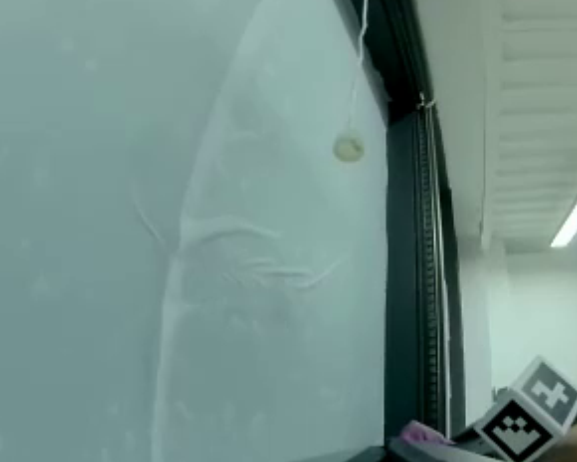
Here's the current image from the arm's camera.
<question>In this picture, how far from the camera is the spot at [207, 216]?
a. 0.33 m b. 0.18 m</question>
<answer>b. 0.18 m</answer>
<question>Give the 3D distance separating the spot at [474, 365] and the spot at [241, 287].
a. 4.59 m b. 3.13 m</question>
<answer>b. 3.13 m</answer>
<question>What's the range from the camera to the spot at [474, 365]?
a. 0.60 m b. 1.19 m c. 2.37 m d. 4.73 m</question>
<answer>c. 2.37 m</answer>
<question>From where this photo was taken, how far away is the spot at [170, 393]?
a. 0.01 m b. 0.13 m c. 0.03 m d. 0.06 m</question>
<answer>b. 0.13 m</answer>
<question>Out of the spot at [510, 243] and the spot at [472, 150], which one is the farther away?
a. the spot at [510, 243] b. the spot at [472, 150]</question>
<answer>a. the spot at [510, 243]</answer>
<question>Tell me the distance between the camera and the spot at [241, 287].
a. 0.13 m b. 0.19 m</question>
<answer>b. 0.19 m</answer>
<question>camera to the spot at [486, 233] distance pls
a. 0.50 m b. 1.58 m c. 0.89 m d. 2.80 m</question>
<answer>d. 2.80 m</answer>
